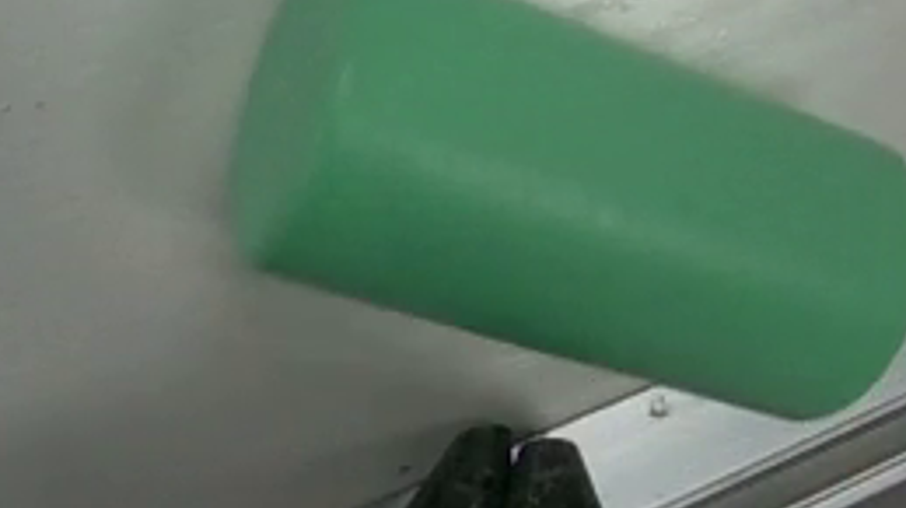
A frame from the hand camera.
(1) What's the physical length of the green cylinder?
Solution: 6.6 centimetres
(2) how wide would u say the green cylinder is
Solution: 2.9 centimetres
